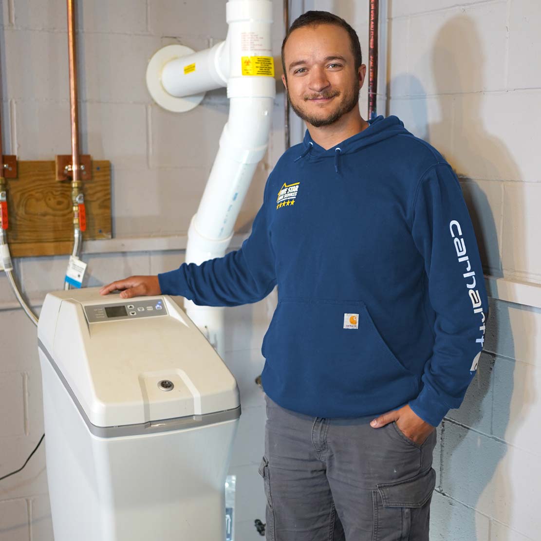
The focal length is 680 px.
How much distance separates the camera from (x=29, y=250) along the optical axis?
1918mm

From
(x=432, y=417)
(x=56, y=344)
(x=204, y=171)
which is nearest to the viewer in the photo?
(x=432, y=417)

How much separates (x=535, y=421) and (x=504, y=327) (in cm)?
20

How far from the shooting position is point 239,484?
227cm

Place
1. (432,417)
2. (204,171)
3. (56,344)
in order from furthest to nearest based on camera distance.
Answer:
1. (204,171)
2. (56,344)
3. (432,417)

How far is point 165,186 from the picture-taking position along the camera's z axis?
2.09m

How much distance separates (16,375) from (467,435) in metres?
1.25

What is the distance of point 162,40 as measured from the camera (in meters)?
2.02

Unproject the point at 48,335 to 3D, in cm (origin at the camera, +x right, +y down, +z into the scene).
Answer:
(-51, 15, 155)

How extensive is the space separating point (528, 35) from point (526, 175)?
269 mm

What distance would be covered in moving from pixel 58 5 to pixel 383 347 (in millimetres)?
1322

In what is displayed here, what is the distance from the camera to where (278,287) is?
4.92ft

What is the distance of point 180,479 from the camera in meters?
1.33

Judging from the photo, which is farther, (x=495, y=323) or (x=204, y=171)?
(x=204, y=171)

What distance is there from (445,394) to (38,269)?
1.23 m

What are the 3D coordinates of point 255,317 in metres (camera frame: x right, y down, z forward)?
(-0.05, 0.16, 2.27)

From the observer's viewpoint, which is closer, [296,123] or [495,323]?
[495,323]

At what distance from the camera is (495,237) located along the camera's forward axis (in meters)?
1.44

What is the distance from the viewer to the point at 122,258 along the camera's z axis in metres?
2.04

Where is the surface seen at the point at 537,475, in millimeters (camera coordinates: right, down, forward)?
(542, 415, 1382)

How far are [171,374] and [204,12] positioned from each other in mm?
1215

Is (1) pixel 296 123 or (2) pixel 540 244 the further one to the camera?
(1) pixel 296 123

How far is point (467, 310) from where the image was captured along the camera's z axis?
122cm
